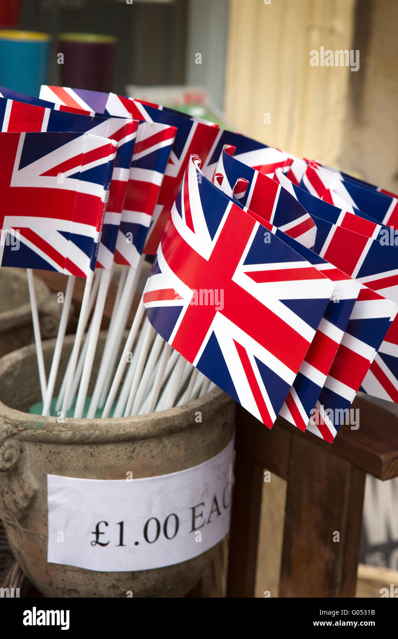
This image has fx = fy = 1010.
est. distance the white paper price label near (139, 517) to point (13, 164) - 34.2 cm
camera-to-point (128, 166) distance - 89.8 cm
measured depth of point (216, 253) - 81.9 cm
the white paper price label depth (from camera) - 94.1 cm
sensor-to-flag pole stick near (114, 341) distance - 99.2 cm
